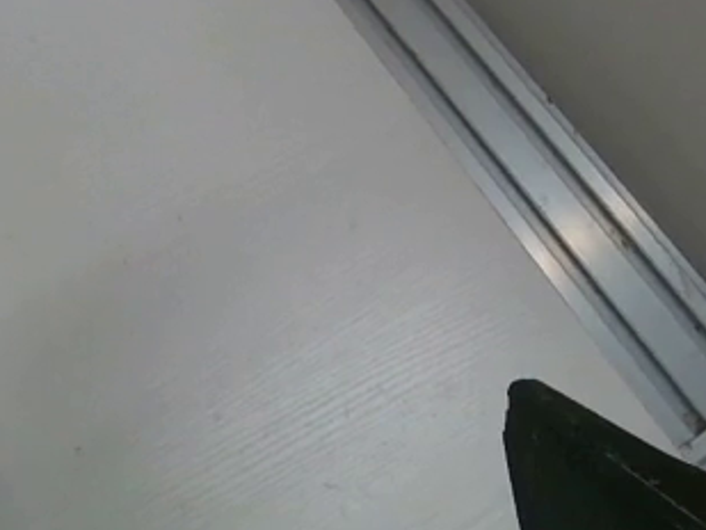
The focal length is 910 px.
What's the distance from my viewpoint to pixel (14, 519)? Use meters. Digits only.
0.414
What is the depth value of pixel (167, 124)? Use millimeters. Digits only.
494
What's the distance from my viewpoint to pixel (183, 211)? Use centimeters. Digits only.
47.4
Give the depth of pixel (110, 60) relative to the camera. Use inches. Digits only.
20.1
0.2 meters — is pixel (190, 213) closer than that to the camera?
No.
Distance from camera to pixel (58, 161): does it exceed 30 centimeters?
Yes.
